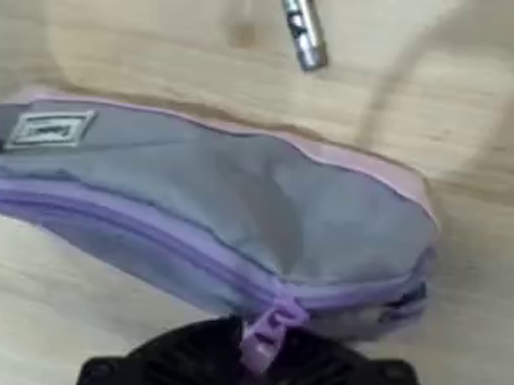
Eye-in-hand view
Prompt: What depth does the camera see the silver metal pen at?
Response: It's roughly 24.3 cm from the lens.

